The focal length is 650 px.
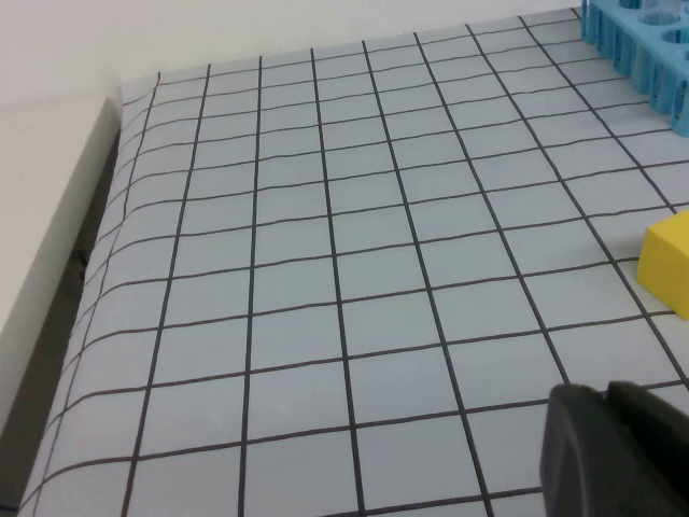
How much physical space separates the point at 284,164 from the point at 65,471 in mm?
235

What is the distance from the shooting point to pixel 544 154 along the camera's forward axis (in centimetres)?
40.8

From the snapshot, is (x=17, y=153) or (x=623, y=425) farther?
(x=17, y=153)

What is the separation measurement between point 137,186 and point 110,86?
19.5cm

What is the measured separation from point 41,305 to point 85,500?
17.6 cm

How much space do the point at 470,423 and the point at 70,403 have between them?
18.1 cm

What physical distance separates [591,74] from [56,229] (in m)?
0.391

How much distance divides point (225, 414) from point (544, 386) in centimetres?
13.6

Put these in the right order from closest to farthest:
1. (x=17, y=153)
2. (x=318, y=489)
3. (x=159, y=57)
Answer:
1. (x=318, y=489)
2. (x=17, y=153)
3. (x=159, y=57)

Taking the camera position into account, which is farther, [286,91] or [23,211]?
[286,91]

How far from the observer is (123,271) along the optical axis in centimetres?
36.8

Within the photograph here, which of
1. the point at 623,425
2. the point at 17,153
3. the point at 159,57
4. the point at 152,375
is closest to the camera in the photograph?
the point at 623,425

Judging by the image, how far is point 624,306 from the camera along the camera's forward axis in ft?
1.002

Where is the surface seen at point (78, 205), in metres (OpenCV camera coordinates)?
(-0.192, -0.043, 0.472)

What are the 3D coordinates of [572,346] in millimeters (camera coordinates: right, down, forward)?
(100, 36, 291)

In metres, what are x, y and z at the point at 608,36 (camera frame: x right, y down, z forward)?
(0.190, -0.166, 0.480)

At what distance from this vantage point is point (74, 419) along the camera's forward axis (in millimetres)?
295

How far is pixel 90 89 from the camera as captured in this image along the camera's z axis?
1.914 ft

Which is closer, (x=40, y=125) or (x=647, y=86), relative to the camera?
(x=647, y=86)

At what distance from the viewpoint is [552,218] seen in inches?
14.17

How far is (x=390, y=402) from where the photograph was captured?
0.914ft

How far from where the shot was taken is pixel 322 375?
29.4 cm

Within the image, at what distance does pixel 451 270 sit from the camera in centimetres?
33.7
